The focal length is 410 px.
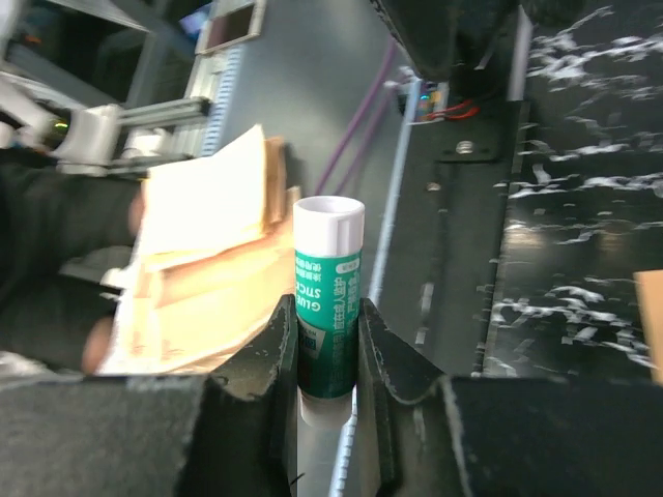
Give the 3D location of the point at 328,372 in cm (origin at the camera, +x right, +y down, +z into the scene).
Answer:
(-0.2, 3.5, 11.9)

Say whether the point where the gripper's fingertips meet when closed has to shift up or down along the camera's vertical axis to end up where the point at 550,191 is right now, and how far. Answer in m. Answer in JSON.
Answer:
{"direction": "up", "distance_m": 0.080}

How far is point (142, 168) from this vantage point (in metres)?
0.757

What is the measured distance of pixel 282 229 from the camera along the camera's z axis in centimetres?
52.7

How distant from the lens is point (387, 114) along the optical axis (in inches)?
20.19

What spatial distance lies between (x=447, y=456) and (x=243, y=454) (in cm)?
2.9

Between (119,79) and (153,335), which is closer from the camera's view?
(153,335)

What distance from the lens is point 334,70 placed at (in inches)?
22.84

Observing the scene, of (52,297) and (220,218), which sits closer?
(220,218)

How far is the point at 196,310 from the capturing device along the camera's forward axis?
55.4 centimetres

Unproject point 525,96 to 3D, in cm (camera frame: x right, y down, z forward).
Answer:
(20.2, -16.6, 42.8)

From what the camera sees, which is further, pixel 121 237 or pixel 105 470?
pixel 121 237

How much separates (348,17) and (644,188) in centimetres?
45.3

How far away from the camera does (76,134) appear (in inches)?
30.64

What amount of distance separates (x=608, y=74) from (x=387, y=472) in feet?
1.540

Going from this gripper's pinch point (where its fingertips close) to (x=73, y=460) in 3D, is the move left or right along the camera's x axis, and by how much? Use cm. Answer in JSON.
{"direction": "left", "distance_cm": 1.8}

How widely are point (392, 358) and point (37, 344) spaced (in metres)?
0.885

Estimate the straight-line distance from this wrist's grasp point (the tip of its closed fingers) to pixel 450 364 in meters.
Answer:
0.292

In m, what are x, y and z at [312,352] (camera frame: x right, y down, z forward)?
(-0.007, 0.029, 0.117)

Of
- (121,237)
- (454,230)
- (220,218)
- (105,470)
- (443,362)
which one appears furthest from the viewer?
(121,237)

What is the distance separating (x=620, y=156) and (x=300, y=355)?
40.3 cm

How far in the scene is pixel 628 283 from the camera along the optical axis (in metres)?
0.344

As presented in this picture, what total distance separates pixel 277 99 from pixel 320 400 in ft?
1.916

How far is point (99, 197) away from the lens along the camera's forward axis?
78.5 centimetres

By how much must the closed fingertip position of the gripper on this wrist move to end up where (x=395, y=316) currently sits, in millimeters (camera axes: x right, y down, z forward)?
(66, 49, 291)

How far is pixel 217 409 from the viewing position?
0.039 meters

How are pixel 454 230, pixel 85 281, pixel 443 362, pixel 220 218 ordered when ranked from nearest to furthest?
pixel 443 362
pixel 454 230
pixel 220 218
pixel 85 281
